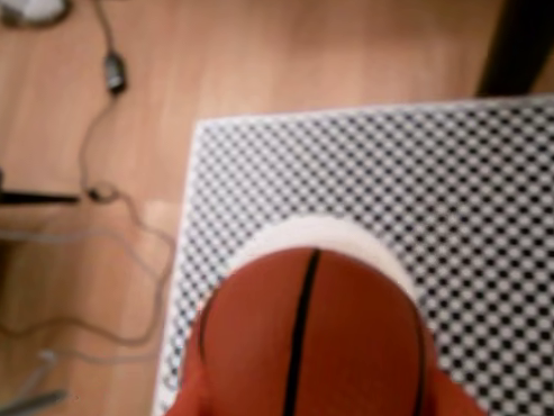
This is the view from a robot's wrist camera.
- how far apart the spot near (321, 233) and point (91, 381)
[cm] Tell me briefly.
- About 86.5 cm, straight-line.
- What's the camera's distance to point (105, 28) (cm)? Tell me briefly.
- 103.4 cm.
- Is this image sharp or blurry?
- The image is blurry, with soft edges throughout.
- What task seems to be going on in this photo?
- A rounded white object seems to be getting handled over a patterned surface, though the exact task is unclear.
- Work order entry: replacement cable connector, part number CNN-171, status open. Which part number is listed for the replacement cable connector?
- CNN-171
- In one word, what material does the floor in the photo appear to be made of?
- Wood
- Tell me the distance from the viewpoint to point (119, 156). [cm] Answer in a sentence.
- The depth is 94.5 cm.
- How much distance separates the camera from the spot near (321, 233) (cm)? Tell me briefly.
- Roughly 17.8 cm.
